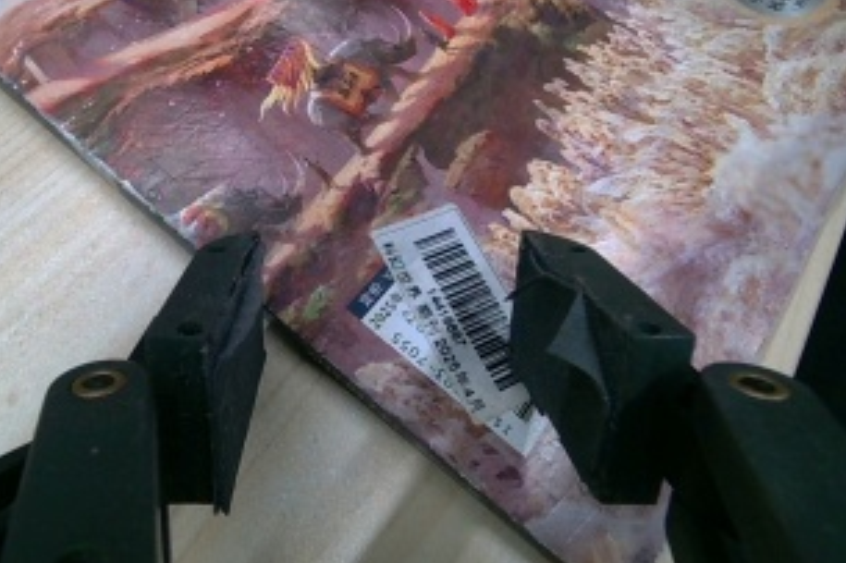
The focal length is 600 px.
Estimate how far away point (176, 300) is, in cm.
7.6
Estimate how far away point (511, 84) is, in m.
0.138
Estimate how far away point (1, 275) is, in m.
0.111
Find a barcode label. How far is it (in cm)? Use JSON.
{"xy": [456, 317], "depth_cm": 11.4}
